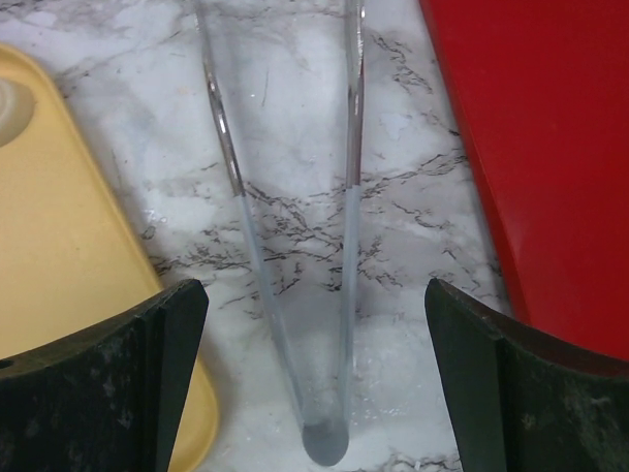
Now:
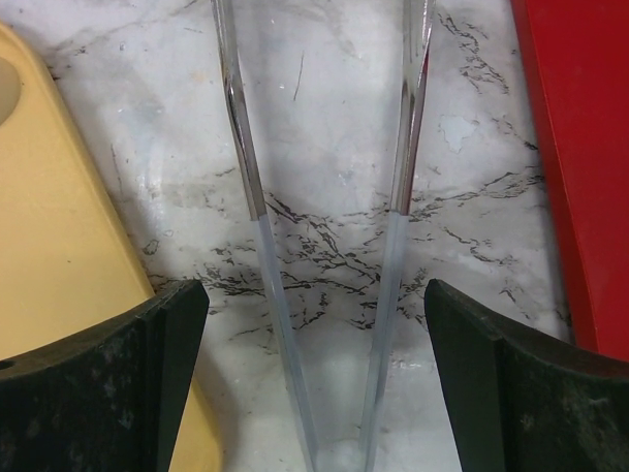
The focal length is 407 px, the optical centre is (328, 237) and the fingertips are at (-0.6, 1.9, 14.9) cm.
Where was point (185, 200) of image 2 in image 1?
[176, 191]
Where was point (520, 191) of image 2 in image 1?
[449, 169]
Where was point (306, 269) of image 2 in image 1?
[281, 242]
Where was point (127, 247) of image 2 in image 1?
[129, 233]
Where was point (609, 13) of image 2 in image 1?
[500, 31]
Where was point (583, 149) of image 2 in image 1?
[493, 132]
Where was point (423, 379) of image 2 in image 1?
[387, 330]
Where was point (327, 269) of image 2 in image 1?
[299, 241]
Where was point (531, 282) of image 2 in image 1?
[466, 242]
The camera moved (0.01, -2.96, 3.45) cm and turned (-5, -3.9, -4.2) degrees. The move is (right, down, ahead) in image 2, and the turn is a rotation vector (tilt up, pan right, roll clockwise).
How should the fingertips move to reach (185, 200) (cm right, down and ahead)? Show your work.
Match in image 1: (176, 191)
Lens distortion: small
Corrected for the turn = (176, 191) rotated by (5, 3.9, 4.2) degrees = (210, 146)
Disparity in y = 146 − 200 = -54 px
Pixels from centre = 146 − 237 = -91 px
Depth = (focal length × move down − pixels from centre × move ahead) ÷ disparity = (407 × (-2.96) − (-91) × 3.45) ÷ (-54) = (-1204.72 − (-313.95)) ÷ (-54) = -890.77 ÷ (-54) = 16.5 cm
Right of the camera = (x − centre x) × depth ÷ focal length = (185 − 328) × 16.5 ÷ 407 = -5.8 cm
Down from the camera = (y − centre y) × depth ÷ focal length = (200 − 237) × 16.5 ÷ 407 = -1.5 cm
Offset = (right, down, depth) − fingertips = (-5.8, -1.5, 16.5) − (-0.6, 1.9, 14.9) = (-5.2, -3.4, 1.6) cm
Between the fingers? no
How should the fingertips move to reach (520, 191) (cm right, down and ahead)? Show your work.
Match in image 1: (449, 169)
Lens distortion: small
Corrected for the turn = (449, 169) rotated by (5, 3.9, 4.2) degrees = (489, 140)
Disparity in y = 140 − 191 = -51 px
Pixels from centre = 140 − 237 = -97 px
Depth = (focal length × move down − pixels from centre × move ahead) ÷ disparity = (407 × (-2.96) − (-97) × 3.45) ÷ (-51) = (-1204.72 − (-334.65)) ÷ (-51) = -870.07 ÷ (-51) = 17.1 cm
Right of the camera = (x − centre x) × depth ÷ focal length = (520 − 328) × 17.1 ÷ 407 = 8.1 cm
Down from the camera = (y − centre y) × depth ÷ focal length = (191 − 237) × 17.1 ÷ 407 = -1.9 cm
Offset = (right, down, depth) − fingertips = (8.1, -1.9, 17.1) − (-0.6, 1.9, 14.9) = (8.7, -3.8, 2.2) cm
Between the fingers? no
